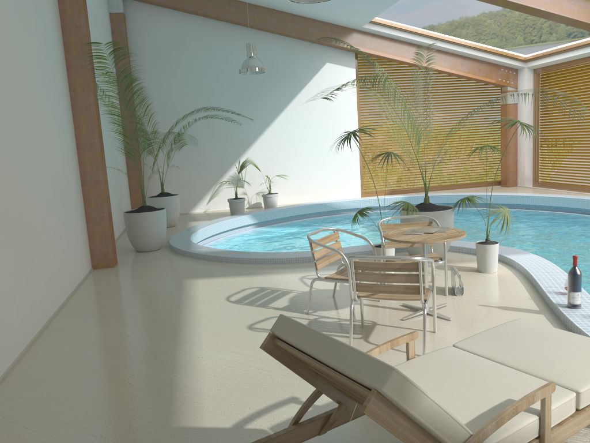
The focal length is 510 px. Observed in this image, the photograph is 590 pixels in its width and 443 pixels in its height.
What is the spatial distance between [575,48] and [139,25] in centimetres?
974

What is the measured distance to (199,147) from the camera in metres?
12.3

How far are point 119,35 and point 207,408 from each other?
10.3 metres

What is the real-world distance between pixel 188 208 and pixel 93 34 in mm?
4692

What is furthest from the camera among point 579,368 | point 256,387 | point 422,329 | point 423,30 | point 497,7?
point 497,7

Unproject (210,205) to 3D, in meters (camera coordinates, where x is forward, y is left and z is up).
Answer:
(12.56, 2.07, 0.39)

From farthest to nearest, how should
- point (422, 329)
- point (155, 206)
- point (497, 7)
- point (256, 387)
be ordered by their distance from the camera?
point (497, 7), point (155, 206), point (422, 329), point (256, 387)

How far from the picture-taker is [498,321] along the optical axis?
13.9 ft

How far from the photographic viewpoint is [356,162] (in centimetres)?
1313

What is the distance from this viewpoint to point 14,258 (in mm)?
4214

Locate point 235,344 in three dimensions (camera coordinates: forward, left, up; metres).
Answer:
(4.10, 0.47, -0.99)

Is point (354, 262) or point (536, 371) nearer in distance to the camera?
point (536, 371)

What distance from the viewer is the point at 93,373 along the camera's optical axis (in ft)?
12.2

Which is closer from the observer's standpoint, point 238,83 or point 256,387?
point 256,387

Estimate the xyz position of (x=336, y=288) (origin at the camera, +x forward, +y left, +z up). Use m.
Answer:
(5.47, -0.45, -0.71)

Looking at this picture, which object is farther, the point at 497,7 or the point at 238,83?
the point at 497,7

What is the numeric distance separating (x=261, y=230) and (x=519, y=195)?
580 cm

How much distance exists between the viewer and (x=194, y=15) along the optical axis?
1188cm

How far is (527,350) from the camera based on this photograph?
2.62m

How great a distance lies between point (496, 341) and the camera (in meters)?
2.78

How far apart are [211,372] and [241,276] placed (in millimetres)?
2651

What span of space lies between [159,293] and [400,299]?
9.70 ft

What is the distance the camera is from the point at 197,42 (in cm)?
1197
